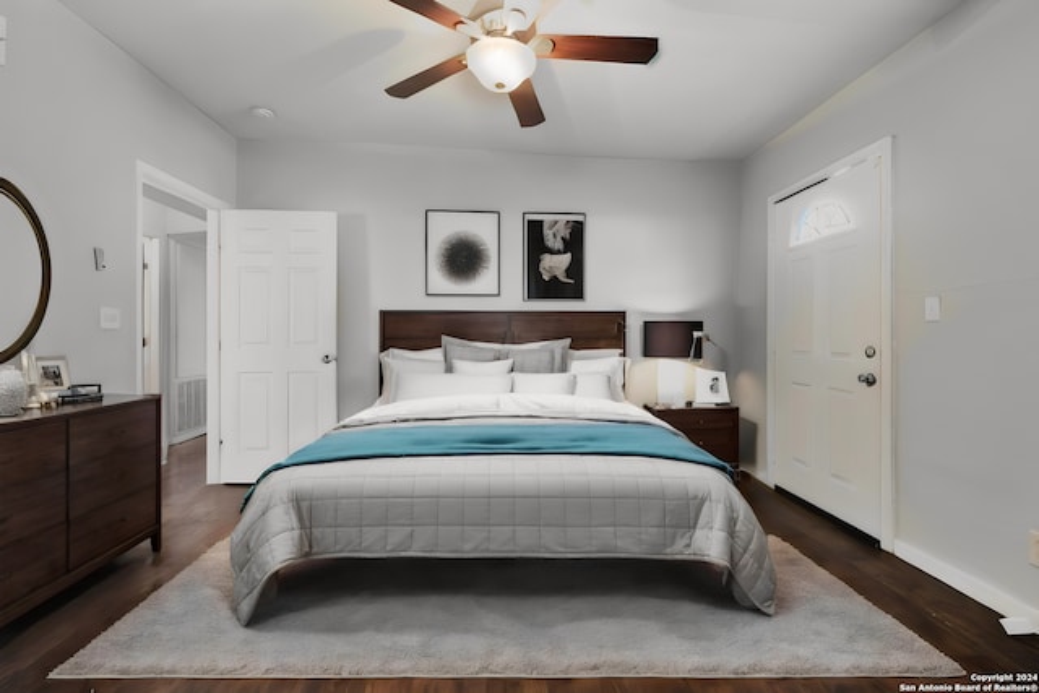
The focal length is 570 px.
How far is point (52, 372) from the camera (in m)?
2.514
